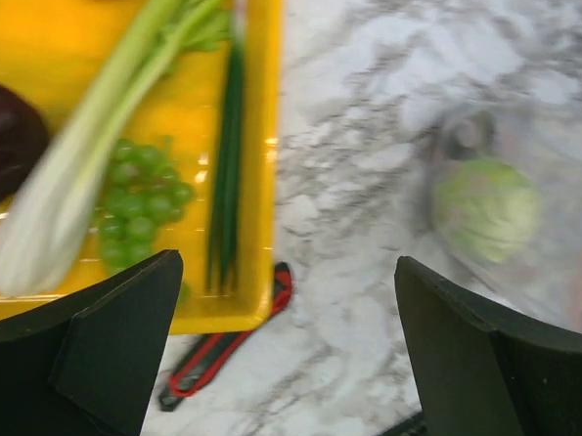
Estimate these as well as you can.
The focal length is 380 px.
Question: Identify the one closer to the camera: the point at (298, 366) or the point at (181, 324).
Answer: The point at (181, 324).

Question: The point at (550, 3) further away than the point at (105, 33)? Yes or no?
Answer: Yes.

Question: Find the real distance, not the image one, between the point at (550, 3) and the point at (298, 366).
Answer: Approximately 60.2 cm.

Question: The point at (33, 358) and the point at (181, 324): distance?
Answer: Approximately 21.8 cm.

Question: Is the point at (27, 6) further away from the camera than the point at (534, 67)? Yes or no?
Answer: No.

